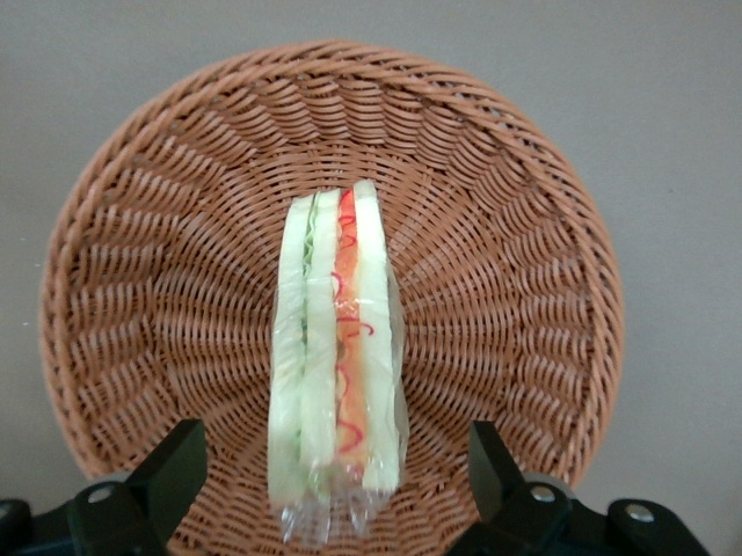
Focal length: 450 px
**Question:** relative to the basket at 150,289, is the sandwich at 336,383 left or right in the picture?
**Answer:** Right

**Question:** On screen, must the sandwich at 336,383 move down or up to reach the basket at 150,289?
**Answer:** Up

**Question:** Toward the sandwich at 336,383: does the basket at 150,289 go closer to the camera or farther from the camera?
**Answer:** Closer

